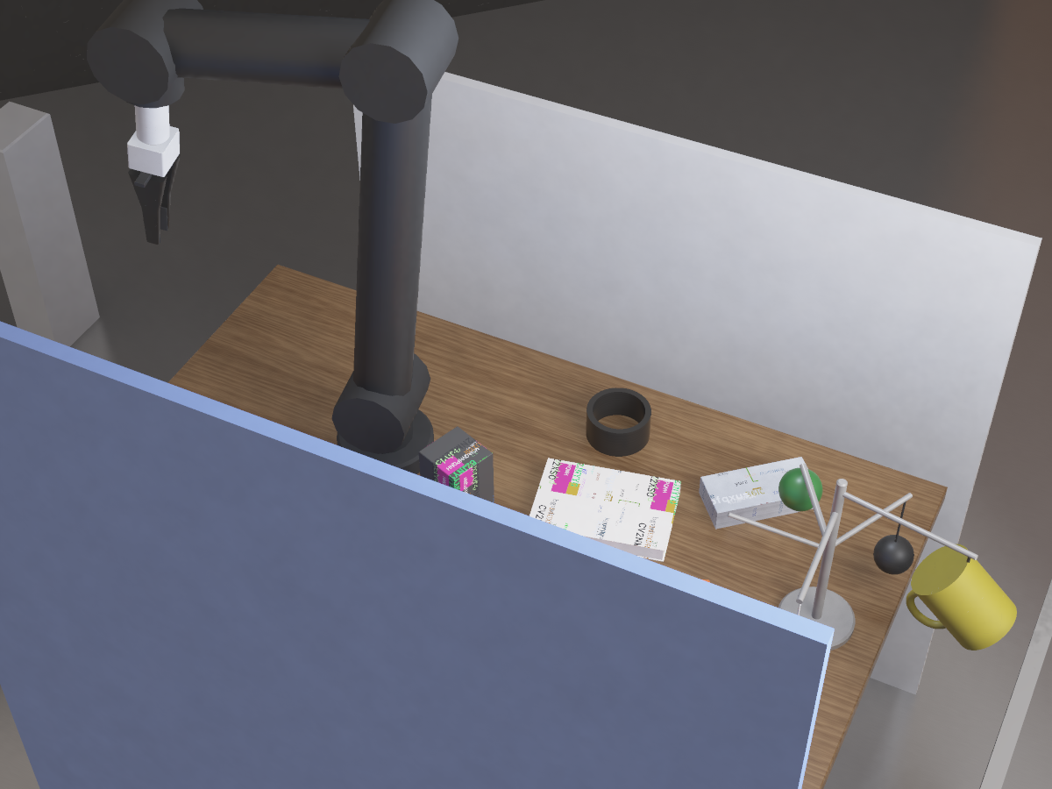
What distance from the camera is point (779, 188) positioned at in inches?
98.35

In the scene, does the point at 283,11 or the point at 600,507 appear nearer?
the point at 600,507

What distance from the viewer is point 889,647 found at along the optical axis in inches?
120.58

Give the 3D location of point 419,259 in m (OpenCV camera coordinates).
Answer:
(-0.136, -0.172, 2.123)

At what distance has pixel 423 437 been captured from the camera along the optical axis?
7.773 feet

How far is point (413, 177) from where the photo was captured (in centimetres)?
200.2

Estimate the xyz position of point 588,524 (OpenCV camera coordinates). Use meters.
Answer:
(0.086, 0.178, 2.266)

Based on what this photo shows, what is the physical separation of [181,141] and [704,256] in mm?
2144

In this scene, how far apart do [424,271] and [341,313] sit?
39.0 centimetres

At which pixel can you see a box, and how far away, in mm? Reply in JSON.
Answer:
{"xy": [746, 493], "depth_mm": 2291}

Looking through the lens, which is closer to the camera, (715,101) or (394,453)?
(394,453)

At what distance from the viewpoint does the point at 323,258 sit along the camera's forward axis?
4.033 m

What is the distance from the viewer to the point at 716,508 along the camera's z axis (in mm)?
2271

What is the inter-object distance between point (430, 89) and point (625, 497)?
69.2 cm

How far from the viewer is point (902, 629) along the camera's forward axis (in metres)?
3.013

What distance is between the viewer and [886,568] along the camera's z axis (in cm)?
215.4

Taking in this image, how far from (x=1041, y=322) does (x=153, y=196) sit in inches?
94.65

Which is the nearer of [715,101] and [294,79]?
[294,79]
